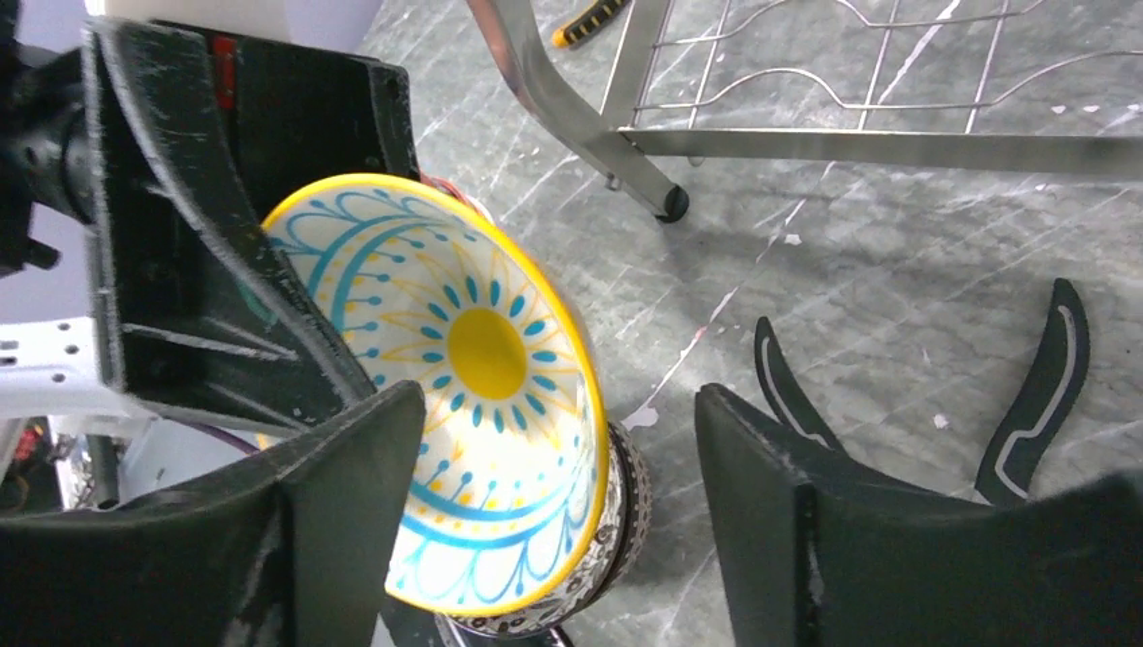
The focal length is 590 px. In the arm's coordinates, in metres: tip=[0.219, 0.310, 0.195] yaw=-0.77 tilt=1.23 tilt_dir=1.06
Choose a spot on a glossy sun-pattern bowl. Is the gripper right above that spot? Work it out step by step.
Glossy sun-pattern bowl: at (450, 316)
Going straight down, the gripper lands at: (582, 398)
Offset right in the image ≈ -0.043 m
Offset up in the image ≈ 0.028 m
Image right, in the arm's axes = (cos(yaw), sin(yaw)) = (cos(-0.77), sin(-0.77)) = (0.718, -0.696)
Image up, in the arm's axes = (-sin(yaw), cos(yaw)) = (0.696, 0.718)
Move = offset right × image right + offset up × image up = -0.043 × (0.718, -0.696) + 0.028 × (0.696, 0.718) = (-0.011, 0.050) m
New position = tip + move = (0.219, 0.310) + (-0.011, 0.050) = (0.208, 0.360) m
Distance to move = √((-0.011)² + 0.050²) = 0.051 m
Lined up (within 0.02 m)? 0.051 ≥ 0.02, so no
